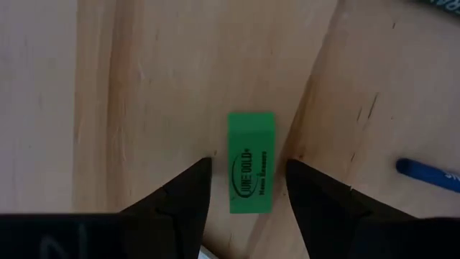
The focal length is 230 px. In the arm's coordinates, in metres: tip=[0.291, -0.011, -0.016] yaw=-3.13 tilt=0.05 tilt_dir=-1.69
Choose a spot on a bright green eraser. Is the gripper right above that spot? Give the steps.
Bright green eraser: pixel (251, 162)
Spot straight below the gripper: (252, 172)
Error right in the image ≈ -0.002 m
Error up in the image ≈ 0.009 m
Image right, in the arm's axes = (cos(yaw), sin(yaw)) = (cos(-3.13), sin(-3.13)) = (-1.000, -0.012)
Image up, in the arm's axes = (-sin(yaw), cos(yaw)) = (0.012, -1.000)
Move = error right × image right + error up × image up = -0.002 × (-1.000, -0.012) + 0.009 × (0.012, -1.000) = (0.002, -0.009) m
Target = tip + move = (0.291, -0.011) + (0.002, -0.009) = (0.293, -0.020) m
Distance to move = √(0.002² + (-0.009)²) = 0.009 m
Lined up (within 0.02 m)? 0.009 < 0.02, so yes
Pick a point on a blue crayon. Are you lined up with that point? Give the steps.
Blue crayon: pixel (428, 176)
Spot straight below the gripper: (252, 172)
Error right in the image ≈ 0.082 m
Error up in the image ≈ -0.002 m
Image right, in the arm's axes = (cos(yaw), sin(yaw)) = (cos(-3.13), sin(-3.13)) = (-1.000, -0.012)
Image up, in the arm's axes = (-sin(yaw), cos(yaw)) = (0.012, -1.000)
Move = error right × image right + error up × image up = 0.082 × (-1.000, -0.012) + (-0.002) × (0.012, -1.000) = (-0.082, 0.001) m
Target = tip + move = (0.291, -0.011) + (-0.082, 0.001) = (0.209, -0.010) m
Distance to move = √((-0.082)² + 0.001²) = 0.082 m
Lined up (within 0.02 m)? 0.082 ≥ 0.02, so no
